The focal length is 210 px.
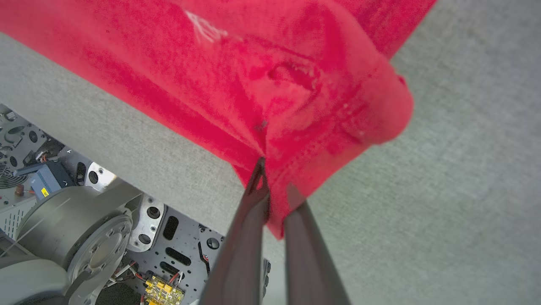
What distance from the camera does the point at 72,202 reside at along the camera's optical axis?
269mm

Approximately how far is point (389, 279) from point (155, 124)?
171 millimetres

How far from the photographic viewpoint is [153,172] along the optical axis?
13.9 cm

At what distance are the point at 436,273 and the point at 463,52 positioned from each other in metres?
0.120

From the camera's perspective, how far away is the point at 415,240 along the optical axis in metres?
0.113

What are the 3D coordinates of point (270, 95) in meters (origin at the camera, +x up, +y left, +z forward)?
(0.024, -0.001, 0.094)

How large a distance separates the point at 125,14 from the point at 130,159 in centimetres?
8.7

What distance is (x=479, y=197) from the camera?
0.098m

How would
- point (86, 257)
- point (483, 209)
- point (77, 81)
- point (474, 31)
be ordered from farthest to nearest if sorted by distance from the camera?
point (86, 257) → point (77, 81) → point (483, 209) → point (474, 31)

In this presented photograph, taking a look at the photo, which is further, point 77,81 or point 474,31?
point 77,81

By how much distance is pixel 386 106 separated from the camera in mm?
85

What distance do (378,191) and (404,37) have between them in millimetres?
71

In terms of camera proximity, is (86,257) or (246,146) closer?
(246,146)

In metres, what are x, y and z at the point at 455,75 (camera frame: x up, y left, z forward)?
(0.031, -0.080, 0.085)

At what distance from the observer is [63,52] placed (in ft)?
0.371

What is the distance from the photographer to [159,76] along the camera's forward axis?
0.105 metres

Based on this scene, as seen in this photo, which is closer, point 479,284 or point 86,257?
point 479,284

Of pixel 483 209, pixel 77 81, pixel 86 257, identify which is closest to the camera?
pixel 483 209

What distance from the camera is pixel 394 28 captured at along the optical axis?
0.078m

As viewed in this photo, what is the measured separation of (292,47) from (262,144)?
45 mm

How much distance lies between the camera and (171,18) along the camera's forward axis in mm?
93

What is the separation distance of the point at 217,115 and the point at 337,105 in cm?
5.8

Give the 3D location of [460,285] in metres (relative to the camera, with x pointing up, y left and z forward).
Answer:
(-0.082, -0.114, 0.116)
